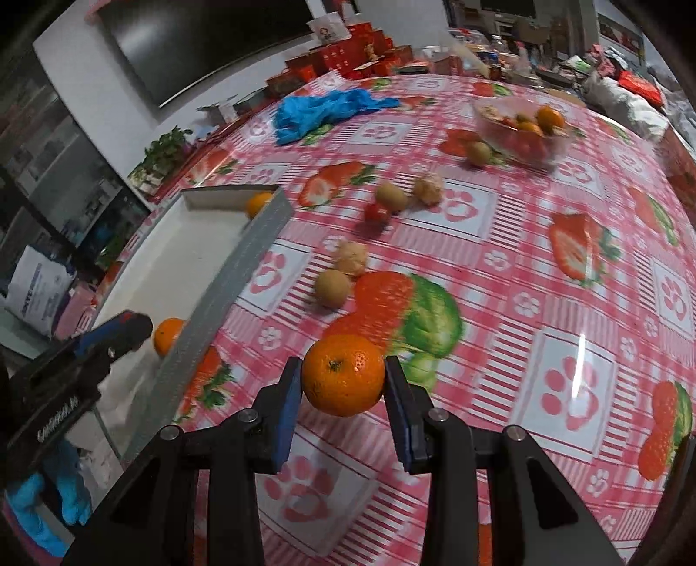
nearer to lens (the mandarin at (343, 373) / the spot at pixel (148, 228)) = mandarin at (343, 373)
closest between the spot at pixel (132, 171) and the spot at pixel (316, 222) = spot at pixel (316, 222)
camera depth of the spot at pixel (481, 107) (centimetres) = 21
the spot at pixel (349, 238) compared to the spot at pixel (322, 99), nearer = spot at pixel (349, 238)
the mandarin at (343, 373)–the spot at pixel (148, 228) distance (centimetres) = 39
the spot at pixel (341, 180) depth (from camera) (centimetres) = 27
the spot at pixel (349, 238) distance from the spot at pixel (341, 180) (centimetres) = 9
